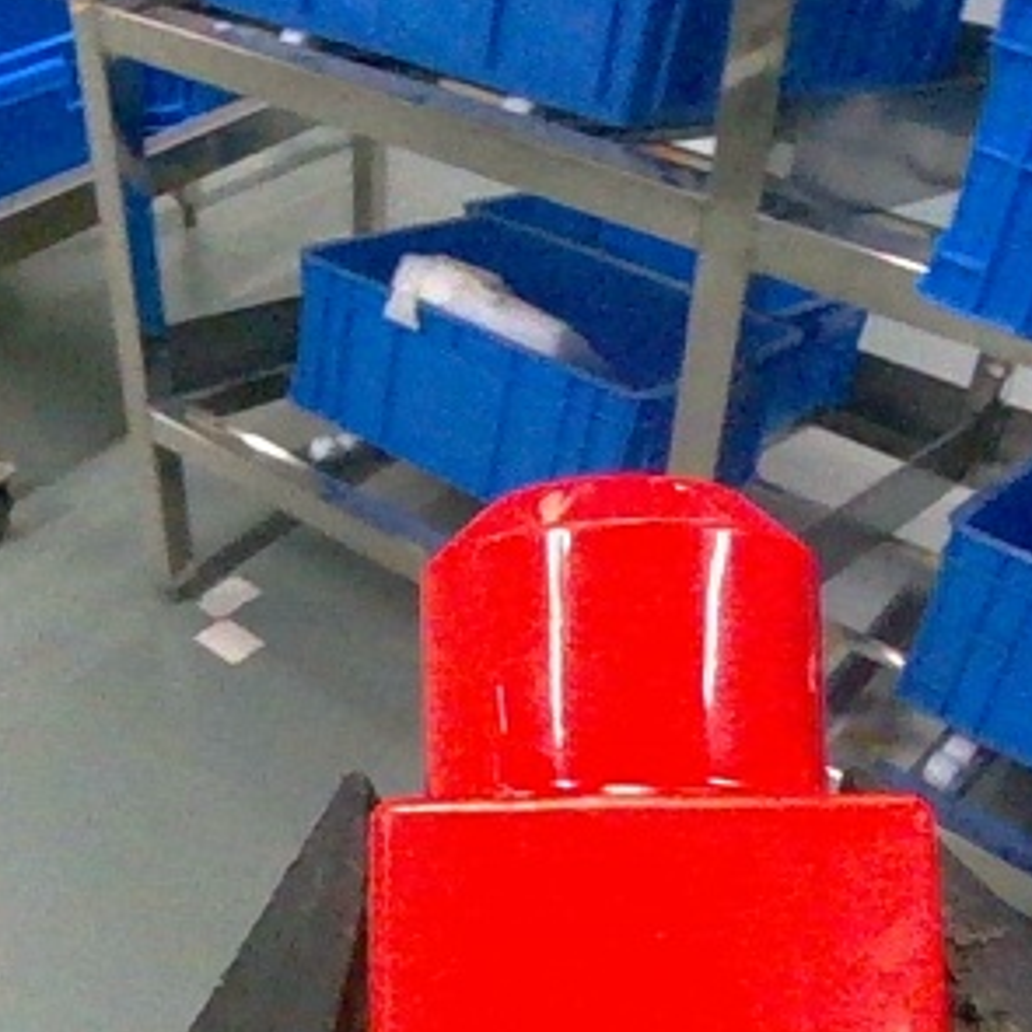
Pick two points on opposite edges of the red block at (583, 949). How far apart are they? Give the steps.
Physical span ≈ 3.1 cm
Edge pixels: (365, 949), (942, 949)
Apparent span = 942 - 365 = 577 px
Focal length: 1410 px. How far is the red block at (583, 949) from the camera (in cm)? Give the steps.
Distance = focal length · physical span / apparent span = 1410 · 3.1 / 577 = 7.6 cm
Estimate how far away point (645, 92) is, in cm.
99.3
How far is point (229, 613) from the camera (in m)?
1.635
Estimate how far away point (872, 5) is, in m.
1.238
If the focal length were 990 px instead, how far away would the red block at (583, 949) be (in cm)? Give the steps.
Distance = focal length · physical span / apparent span = 990 · 3.1 / 577 = 5.3 cm
